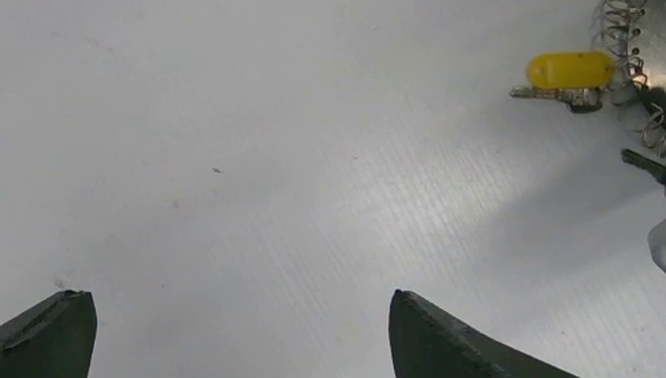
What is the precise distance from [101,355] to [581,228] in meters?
0.324

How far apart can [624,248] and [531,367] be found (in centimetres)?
32.7

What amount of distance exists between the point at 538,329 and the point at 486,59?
17.2 cm

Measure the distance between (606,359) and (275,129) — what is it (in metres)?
0.251

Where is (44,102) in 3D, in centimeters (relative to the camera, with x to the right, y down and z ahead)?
(-20.1, -6.2, 39.6)

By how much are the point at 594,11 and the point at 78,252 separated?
36.6 cm

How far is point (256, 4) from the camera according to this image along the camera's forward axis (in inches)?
15.68

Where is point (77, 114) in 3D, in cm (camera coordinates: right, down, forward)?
(-17.7, -5.2, 39.5)

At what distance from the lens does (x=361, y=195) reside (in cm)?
39.2

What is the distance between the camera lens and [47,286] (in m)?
0.390

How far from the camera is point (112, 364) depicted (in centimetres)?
38.7

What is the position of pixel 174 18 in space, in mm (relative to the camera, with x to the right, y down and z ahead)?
(-108, -115, 398)

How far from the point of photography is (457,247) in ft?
1.279

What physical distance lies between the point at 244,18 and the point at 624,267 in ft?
0.939

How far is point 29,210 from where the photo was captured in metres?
0.392

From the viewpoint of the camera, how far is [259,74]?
396mm

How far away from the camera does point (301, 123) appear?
0.395 m

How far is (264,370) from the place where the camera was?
0.387m
